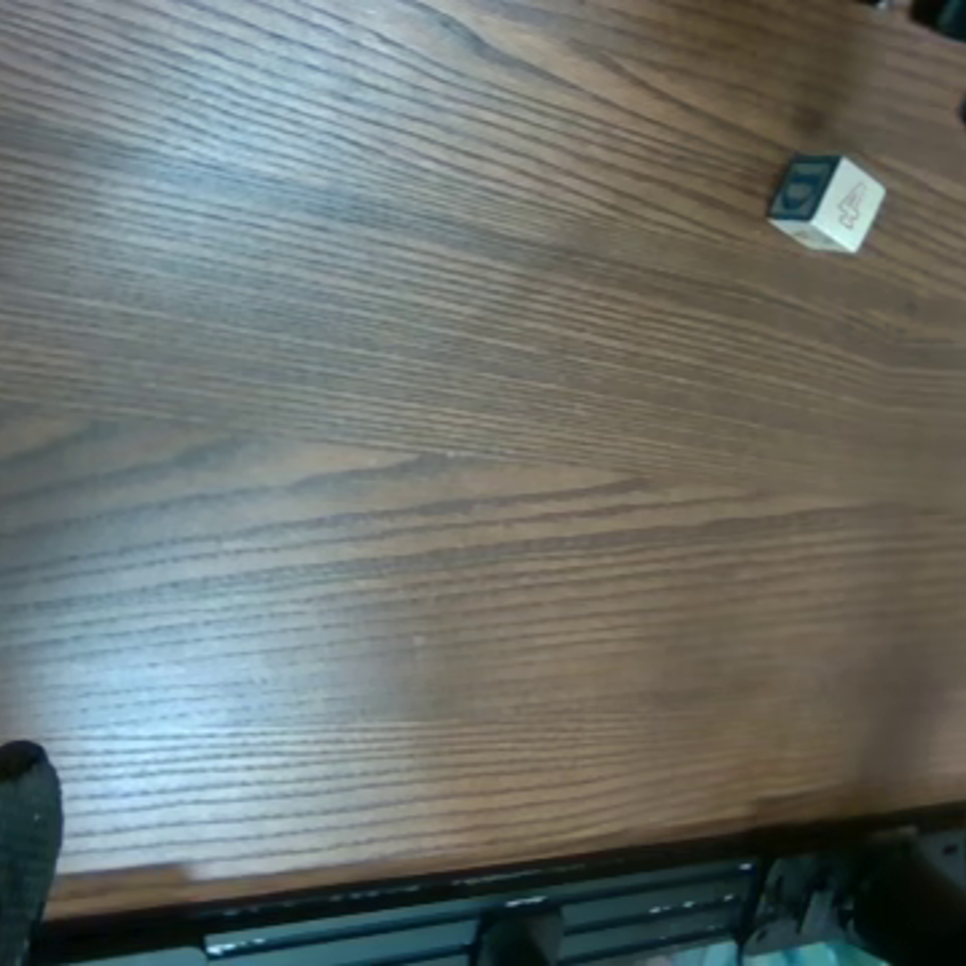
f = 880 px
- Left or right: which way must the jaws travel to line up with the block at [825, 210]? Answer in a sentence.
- To bring the tool in line with the block at [825, 210], nudge it right.
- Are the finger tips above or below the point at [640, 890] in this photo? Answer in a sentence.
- In the photo, the finger tips are above the point at [640, 890].
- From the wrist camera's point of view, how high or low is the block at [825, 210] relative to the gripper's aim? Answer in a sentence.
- From the hand camera's perspective, the block at [825, 210] is offset from the gripper centerline by 16mm up.
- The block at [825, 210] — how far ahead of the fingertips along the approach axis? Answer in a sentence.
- The approach-axis offset between the TCP and the block at [825, 210] is 299mm.
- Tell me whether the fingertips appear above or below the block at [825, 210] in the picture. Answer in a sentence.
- The fingertips appear below the block at [825, 210] in the picture.
